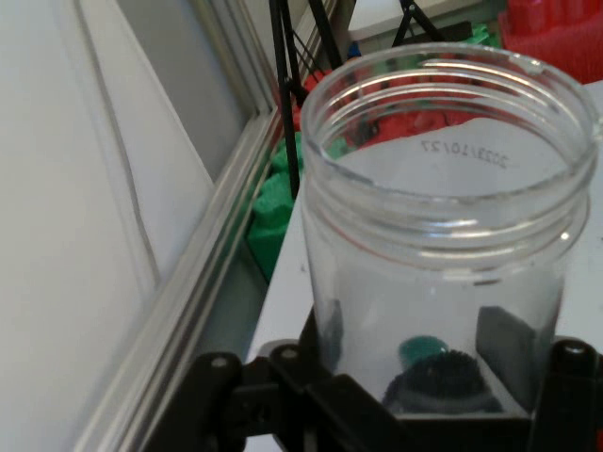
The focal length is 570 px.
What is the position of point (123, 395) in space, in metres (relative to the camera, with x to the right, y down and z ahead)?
(-0.197, 0.188, 0.636)

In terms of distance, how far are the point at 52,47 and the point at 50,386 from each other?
409mm

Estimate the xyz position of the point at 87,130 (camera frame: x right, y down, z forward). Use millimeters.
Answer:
(-279, -124, 746)

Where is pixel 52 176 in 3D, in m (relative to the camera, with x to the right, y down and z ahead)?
(-0.295, -0.058, 0.681)

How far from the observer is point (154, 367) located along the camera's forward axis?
656mm

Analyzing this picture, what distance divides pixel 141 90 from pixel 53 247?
0.310 meters

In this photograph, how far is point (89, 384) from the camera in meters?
0.670

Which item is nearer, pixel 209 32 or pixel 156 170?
pixel 156 170

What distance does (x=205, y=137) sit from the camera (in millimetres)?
1023

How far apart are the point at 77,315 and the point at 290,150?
403 mm

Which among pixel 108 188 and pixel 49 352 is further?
pixel 108 188

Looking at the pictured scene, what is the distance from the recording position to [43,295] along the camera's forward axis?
2.092ft

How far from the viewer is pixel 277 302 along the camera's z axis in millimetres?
649

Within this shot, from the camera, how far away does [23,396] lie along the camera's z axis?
58.9cm

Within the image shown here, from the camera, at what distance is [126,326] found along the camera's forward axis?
74.6cm

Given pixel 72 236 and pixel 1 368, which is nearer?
pixel 1 368

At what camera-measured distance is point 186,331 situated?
0.718 m

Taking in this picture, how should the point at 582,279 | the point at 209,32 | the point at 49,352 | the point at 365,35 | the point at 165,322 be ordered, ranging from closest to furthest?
the point at 582,279 → the point at 49,352 → the point at 165,322 → the point at 209,32 → the point at 365,35

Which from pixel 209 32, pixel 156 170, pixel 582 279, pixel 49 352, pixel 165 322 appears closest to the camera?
pixel 582 279

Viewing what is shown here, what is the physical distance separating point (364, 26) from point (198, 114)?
513 mm

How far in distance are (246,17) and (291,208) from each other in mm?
427

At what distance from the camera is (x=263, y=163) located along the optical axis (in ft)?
3.459

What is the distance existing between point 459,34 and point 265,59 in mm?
406
